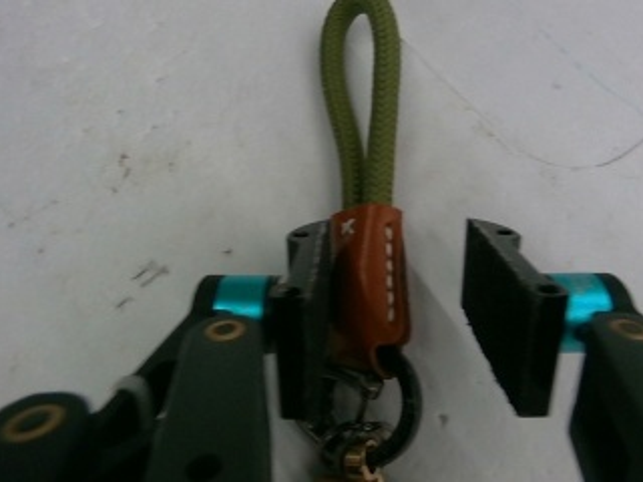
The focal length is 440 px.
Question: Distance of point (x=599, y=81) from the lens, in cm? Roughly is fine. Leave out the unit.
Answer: 13

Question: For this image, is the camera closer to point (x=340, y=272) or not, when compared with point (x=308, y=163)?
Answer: yes

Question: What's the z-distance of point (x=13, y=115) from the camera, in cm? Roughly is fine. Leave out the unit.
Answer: 13

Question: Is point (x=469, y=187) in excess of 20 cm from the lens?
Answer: no

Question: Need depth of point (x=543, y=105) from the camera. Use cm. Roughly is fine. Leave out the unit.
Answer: 12

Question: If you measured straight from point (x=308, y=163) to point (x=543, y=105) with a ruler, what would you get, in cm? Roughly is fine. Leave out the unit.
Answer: 7

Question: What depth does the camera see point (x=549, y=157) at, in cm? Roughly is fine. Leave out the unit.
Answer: 12

